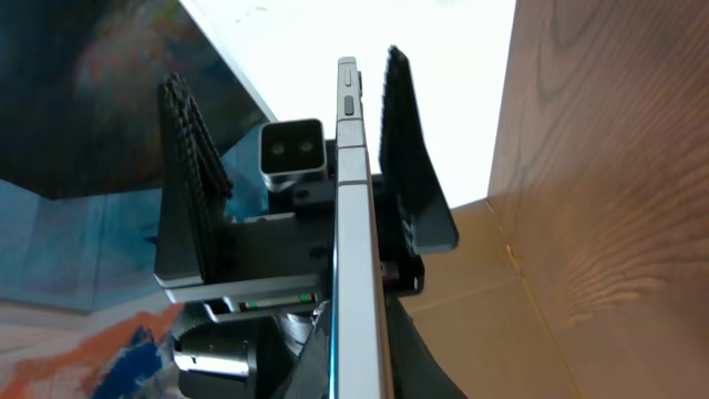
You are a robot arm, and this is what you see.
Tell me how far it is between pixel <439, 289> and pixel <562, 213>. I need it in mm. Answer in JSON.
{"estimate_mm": 443}

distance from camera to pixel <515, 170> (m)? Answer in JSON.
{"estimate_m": 0.650}

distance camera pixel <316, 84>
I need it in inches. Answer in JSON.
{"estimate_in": 19.3}

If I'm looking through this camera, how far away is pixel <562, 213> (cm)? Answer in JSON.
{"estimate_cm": 52.0}

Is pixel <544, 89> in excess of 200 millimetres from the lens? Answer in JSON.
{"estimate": true}

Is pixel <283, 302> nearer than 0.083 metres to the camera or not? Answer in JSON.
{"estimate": false}

